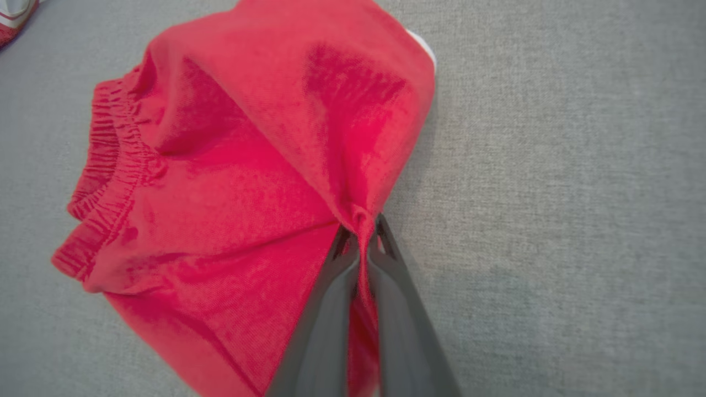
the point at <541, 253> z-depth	11cm
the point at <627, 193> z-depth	10cm
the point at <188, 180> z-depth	15cm
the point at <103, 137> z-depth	16cm
